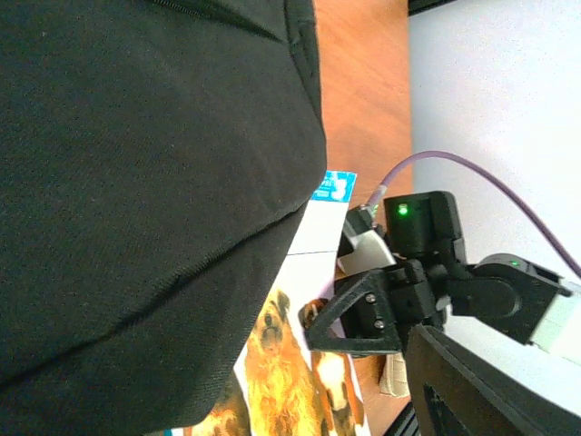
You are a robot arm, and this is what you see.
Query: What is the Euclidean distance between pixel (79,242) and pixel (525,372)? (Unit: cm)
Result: Roughly 71.3 cm.
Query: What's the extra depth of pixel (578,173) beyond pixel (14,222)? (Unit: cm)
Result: 43.1 cm more distance.
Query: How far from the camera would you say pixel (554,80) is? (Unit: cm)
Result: Maybe 55.8 cm.
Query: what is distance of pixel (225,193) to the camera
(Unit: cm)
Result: Approximately 18.9 cm.
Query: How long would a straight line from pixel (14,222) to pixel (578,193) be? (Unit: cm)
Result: Somewhere around 69.3 cm.
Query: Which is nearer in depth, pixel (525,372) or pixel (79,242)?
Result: Pixel (79,242) is closer.
